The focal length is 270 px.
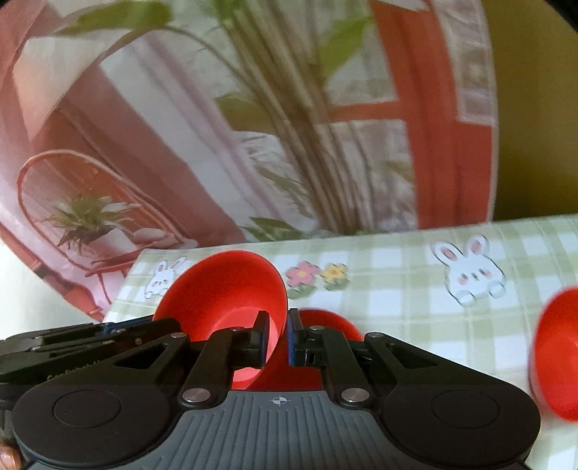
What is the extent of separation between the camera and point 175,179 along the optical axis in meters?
0.387

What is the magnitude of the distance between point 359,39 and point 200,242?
17.65 inches

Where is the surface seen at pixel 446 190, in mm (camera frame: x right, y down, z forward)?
(211, -78, 284)

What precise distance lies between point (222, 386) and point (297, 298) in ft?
0.873

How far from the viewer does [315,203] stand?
15.06 inches

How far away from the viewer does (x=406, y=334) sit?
0.783 ft

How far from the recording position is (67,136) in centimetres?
30.6

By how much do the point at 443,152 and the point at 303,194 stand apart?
0.648 feet

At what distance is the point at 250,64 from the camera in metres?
0.228

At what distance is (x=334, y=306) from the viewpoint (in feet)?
0.973

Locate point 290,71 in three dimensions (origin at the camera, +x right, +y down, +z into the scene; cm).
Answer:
(1.4, -18.2, 22.8)

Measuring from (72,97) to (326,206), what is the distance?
408mm

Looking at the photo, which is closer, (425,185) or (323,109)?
(323,109)

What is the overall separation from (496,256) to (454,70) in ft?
0.680

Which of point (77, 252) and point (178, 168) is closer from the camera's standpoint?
point (178, 168)

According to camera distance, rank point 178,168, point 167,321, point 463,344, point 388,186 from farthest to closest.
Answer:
1. point 178,168
2. point 388,186
3. point 463,344
4. point 167,321

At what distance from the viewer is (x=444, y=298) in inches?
9.54

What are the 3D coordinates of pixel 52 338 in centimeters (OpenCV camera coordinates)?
(-18.0, 6.9, 15.5)

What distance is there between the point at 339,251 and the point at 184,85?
28.1 cm

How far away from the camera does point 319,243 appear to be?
37.8 centimetres

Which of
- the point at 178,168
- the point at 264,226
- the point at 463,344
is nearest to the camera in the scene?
the point at 463,344

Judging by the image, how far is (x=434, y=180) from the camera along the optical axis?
28.1 centimetres

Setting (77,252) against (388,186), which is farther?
(77,252)
